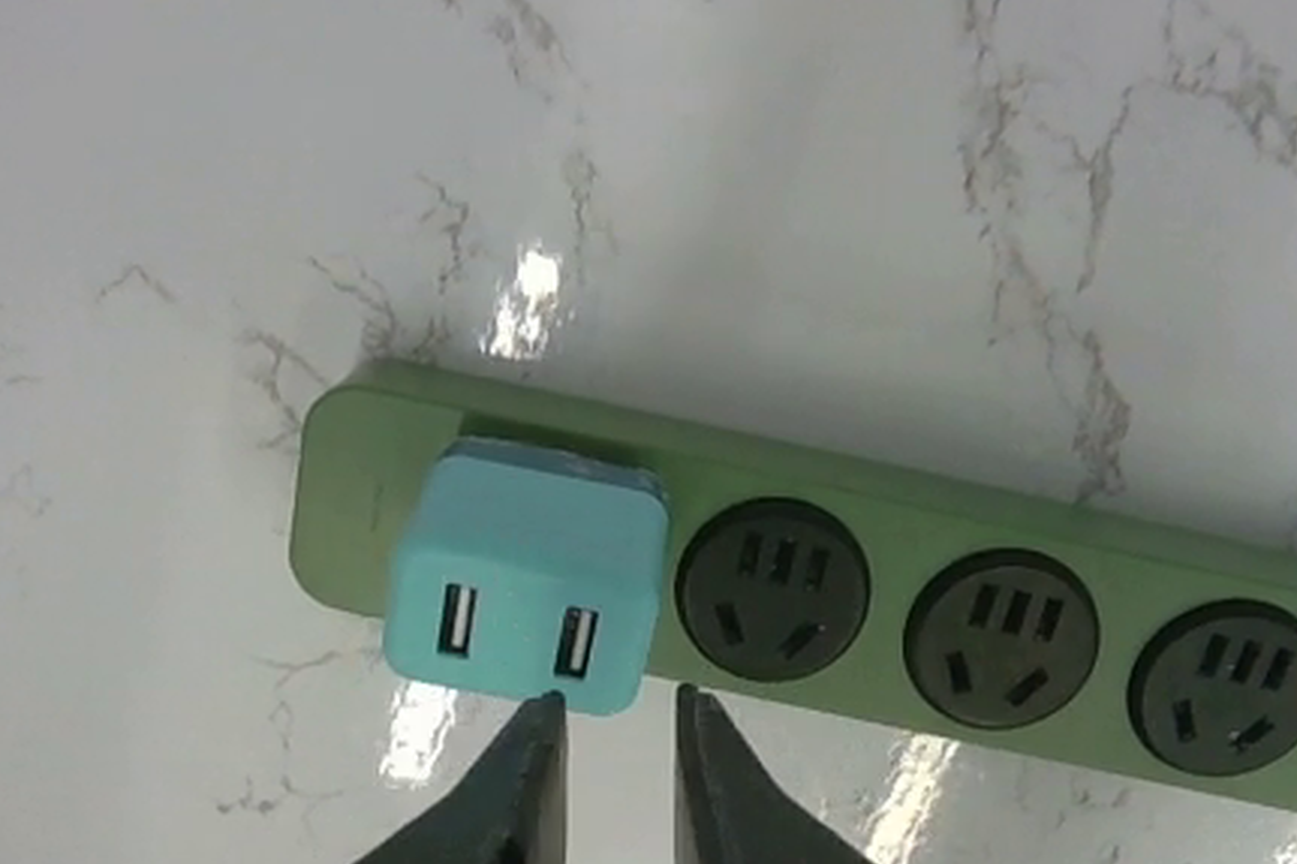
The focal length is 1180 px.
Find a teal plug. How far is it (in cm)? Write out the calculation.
Position in the image: (528, 579)
Edges: (397, 547), (659, 600)
Size in pixels = sqrt((659 - 397)^2 + (600 - 547)^2) = 267 px
Physical size ≈ 4.0 cm
Distance = focal length * physical size / size in pixels = 1180 * 4.0 / 267 = 17.7 cm
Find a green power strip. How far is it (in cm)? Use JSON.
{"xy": [1117, 570], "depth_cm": 22.0}
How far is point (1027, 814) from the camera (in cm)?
27.4
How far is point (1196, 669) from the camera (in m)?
0.22
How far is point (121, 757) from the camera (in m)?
0.28
